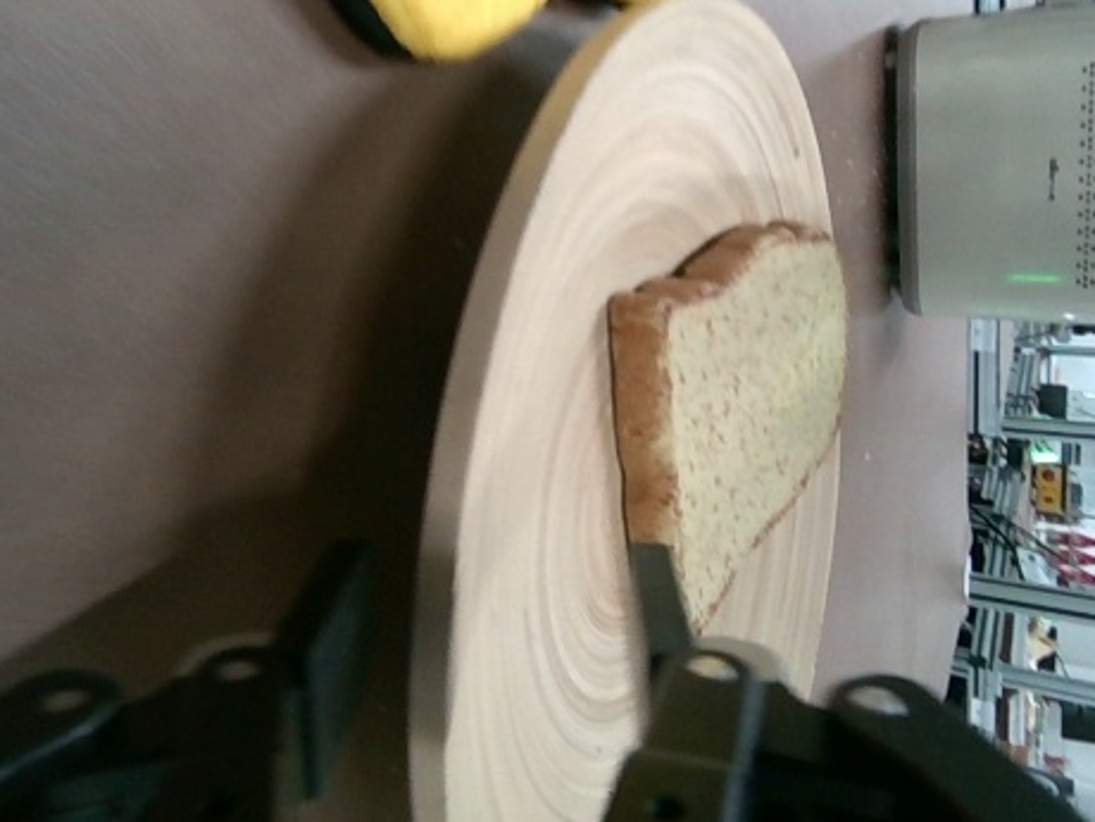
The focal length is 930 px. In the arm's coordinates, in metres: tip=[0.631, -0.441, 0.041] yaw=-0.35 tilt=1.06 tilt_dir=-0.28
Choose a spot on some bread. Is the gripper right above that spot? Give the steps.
Bread: at (741, 399)
Spot straight below the gripper: (310, 587)
Gap right in the picture ≈ 0.160 m
Gap up in the picture ≈ 0.018 m
Picture right, in the arm's axes = (cos(yaw), sin(yaw)) = (cos(-0.35), sin(-0.35)) = (0.939, -0.343)
Picture up, in the arm's axes = (-sin(yaw), cos(yaw)) = (0.343, 0.939)
Move = gap right × picture right + gap up × picture up = 0.160 × (0.939, -0.343) + 0.018 × (0.343, 0.939) = (0.156, -0.038) m
Goal = tip + move = (0.631, -0.441) + (0.156, -0.038) = (0.787, -0.479) m
Length of the move = √(0.156² + (-0.038)²) = 0.161 m
Lined up (within 0.02 m)? 0.161 ≥ 0.02, so no
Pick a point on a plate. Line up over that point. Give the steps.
Plate: at (574, 296)
Spot straight below the gripper: (310, 587)
Gap right in the picture ≈ 0.070 m
Gap up in the picture ≈ 0.056 m
Picture right, in the arm's axes = (cos(yaw), sin(yaw)) = (cos(-0.35), sin(-0.35)) = (0.939, -0.343)
Picture up, in the arm's axes = (-sin(yaw), cos(yaw)) = (0.343, 0.939)
Move = gap right × picture right + gap up × picture up = 0.070 × (0.939, -0.343) + 0.056 × (0.343, 0.939) = (0.085, 0.029) m
Goal = tip + move = (0.631, -0.441) + (0.085, 0.029) = (0.716, -0.412) m
Length of the move = √(0.085² + 0.029²) = 0.090 m
Lined up already (within 0.02 m)? 0.090 ≥ 0.02, so no
